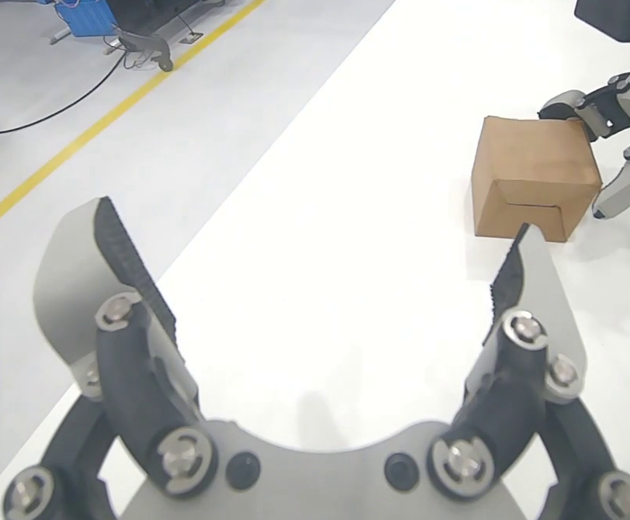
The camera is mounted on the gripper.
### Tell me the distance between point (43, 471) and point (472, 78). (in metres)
0.569

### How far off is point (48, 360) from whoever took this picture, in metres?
1.076

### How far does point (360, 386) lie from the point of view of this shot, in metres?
0.302

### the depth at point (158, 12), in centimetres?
194.6

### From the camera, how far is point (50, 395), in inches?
40.1

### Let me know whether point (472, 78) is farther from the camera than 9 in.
yes

